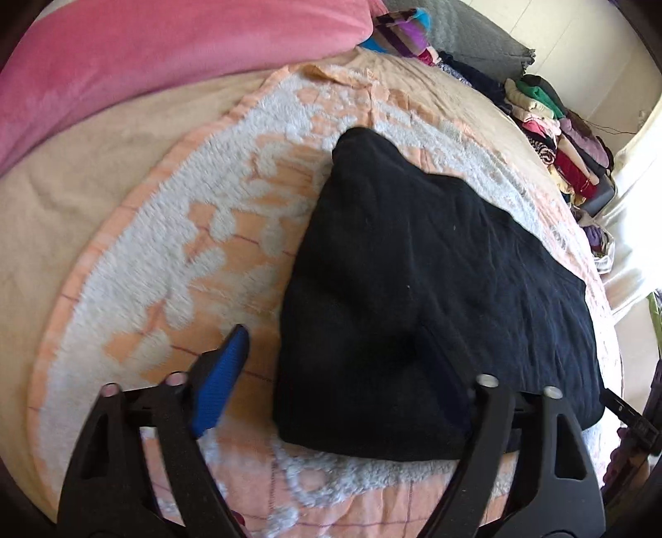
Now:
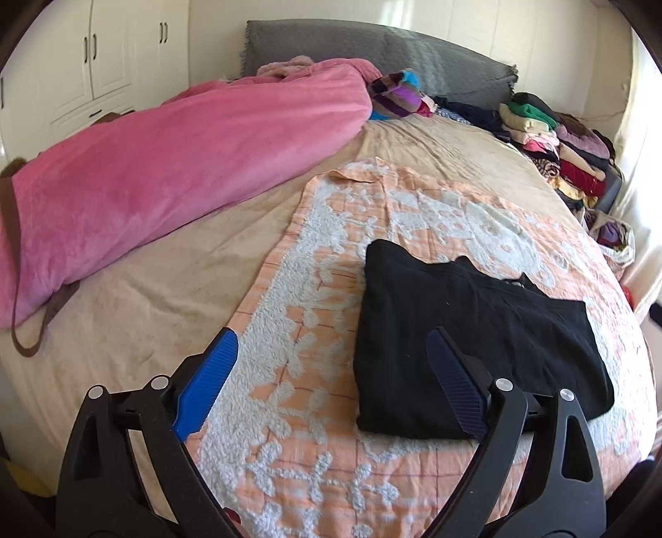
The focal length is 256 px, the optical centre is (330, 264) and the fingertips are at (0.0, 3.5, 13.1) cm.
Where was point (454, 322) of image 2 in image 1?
[465, 257]
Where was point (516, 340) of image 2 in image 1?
[532, 307]
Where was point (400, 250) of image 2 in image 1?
[390, 146]
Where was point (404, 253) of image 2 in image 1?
[395, 151]
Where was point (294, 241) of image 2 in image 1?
[234, 122]
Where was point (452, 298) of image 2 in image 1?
[460, 224]
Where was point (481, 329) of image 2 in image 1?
[498, 279]
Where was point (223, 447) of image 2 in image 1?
[63, 432]
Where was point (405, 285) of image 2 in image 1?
[398, 183]
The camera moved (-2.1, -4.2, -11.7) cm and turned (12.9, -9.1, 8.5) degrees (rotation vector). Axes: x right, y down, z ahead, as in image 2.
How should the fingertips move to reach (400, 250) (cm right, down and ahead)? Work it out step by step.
Match in image 1: (390, 146)
Lens distortion: too large to triangulate
Depth ≈ 30.7 cm
Right of the camera ≈ 8.6 cm
Down from the camera ≈ -1.8 cm
From the fingertips = (right, down, depth) − fingertips = (8.6, -1.8, 30.7) − (0.0, 3.5, 13.1) = (8.6, -5.3, 17.6) cm
Is that point where the fingertips would close? no
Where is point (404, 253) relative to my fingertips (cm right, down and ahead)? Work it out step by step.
Match in image 1: (395, 151)
Lens distortion: too large to triangulate
Depth ≈ 30.7 cm
Right of the camera ≈ 9.2 cm
Down from the camera ≈ -1.4 cm
From the fingertips = (right, down, depth) − fingertips = (9.2, -1.4, 30.7) − (0.0, 3.5, 13.1) = (9.2, -4.9, 17.6) cm
Is that point where the fingertips would close? no
